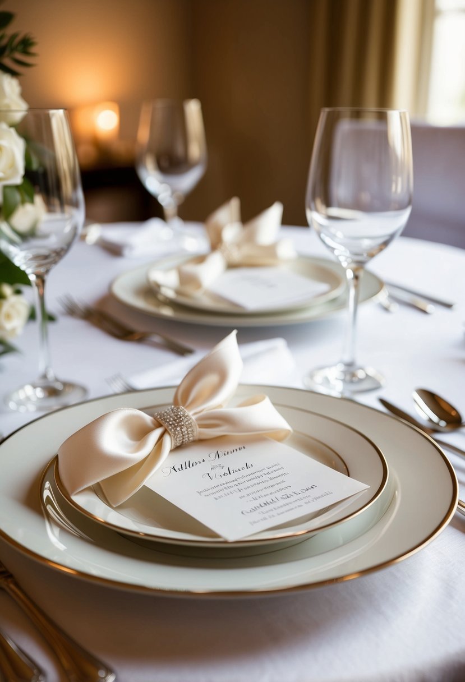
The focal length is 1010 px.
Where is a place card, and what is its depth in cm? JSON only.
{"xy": [247, 483], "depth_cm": 62.4}
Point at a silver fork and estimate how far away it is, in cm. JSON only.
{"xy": [116, 325], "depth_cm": 97.6}
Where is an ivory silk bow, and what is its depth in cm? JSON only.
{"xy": [150, 438], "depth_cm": 63.8}
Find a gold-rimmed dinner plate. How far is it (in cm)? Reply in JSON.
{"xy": [193, 533], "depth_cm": 59.0}
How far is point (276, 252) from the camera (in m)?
1.108
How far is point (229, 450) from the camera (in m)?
0.662
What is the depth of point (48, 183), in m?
0.811
